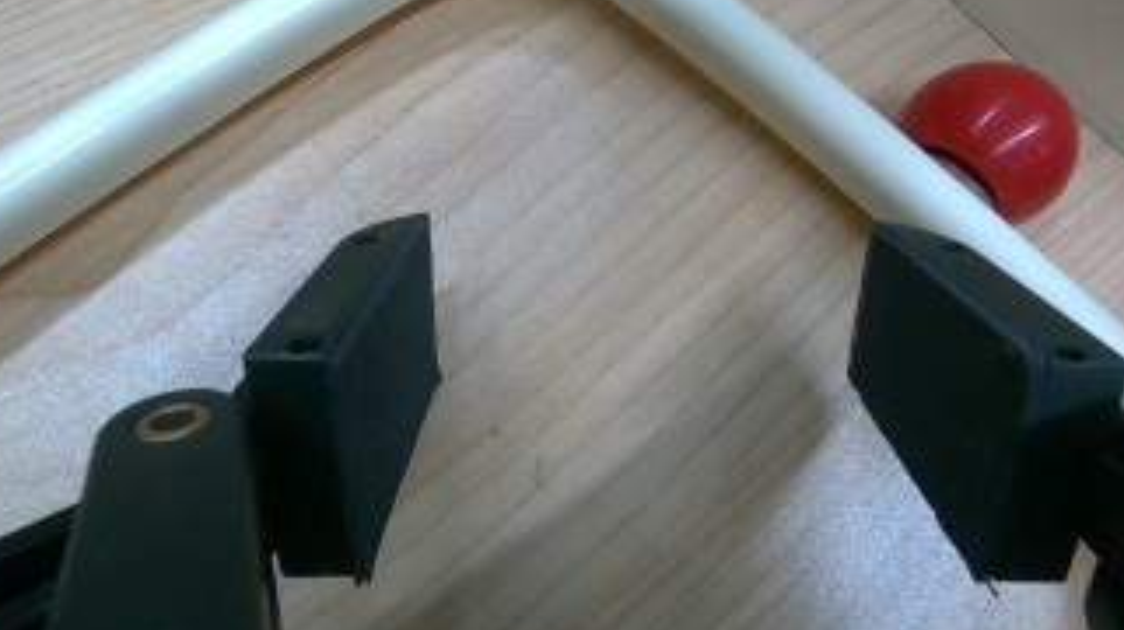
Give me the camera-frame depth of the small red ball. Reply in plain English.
About 106 millimeters from the camera.
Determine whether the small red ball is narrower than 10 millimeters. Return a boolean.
false
